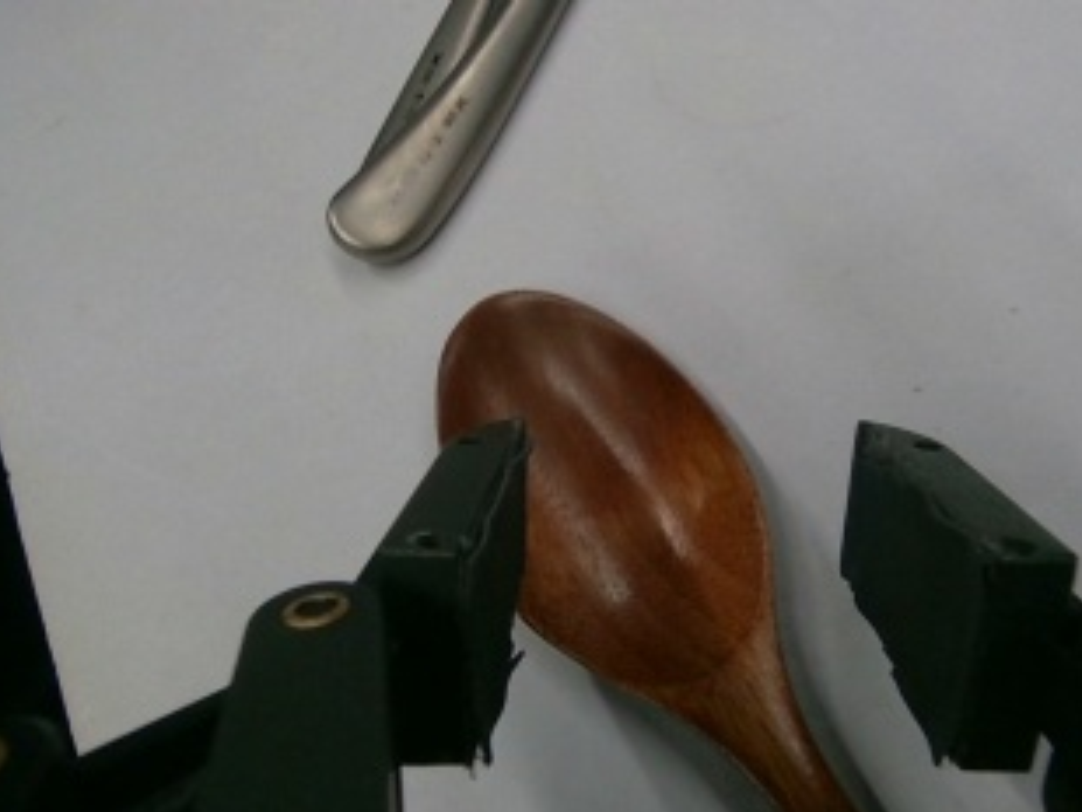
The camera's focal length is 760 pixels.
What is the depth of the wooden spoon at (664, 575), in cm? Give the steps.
True size ≈ 3.5 cm
Opposite edges: (540, 633), (766, 529)
Size in pixels = √((766 − 540)² + (633 − 529)²) = 249 px
Distance from the camera = focal length × true size / size in pixels = 760 × 3.5 / 249 = 10.7 cm
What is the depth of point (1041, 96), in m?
0.142
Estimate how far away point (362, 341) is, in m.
0.143
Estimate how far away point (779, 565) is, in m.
0.115
